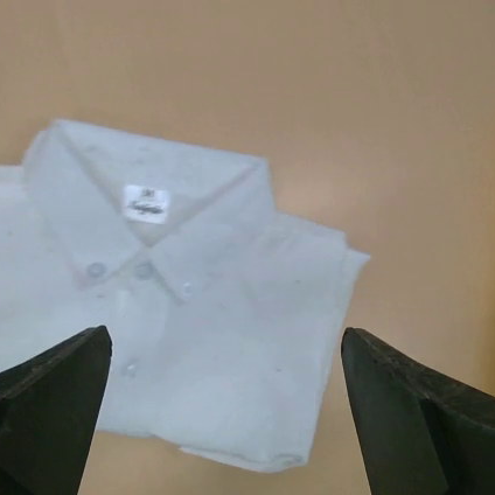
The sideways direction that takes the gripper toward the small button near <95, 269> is left.
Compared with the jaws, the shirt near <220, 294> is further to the left in the image.
